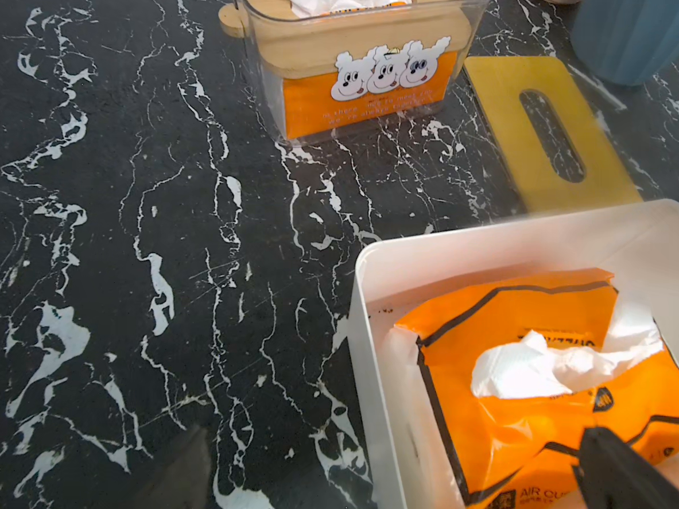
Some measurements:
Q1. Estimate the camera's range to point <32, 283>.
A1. In this image, the depth of point <32, 283> is roughly 10.2 inches.

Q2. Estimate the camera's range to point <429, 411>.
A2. In this image, the depth of point <429, 411> is roughly 7.4 inches.

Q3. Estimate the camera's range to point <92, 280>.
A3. In this image, the depth of point <92, 280> is roughly 10.3 inches.

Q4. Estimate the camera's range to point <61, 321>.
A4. In this image, the depth of point <61, 321> is roughly 9.9 inches.

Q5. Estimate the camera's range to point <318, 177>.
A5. In this image, the depth of point <318, 177> is roughly 11.9 inches.

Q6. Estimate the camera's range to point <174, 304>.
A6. In this image, the depth of point <174, 304> is roughly 10.2 inches.

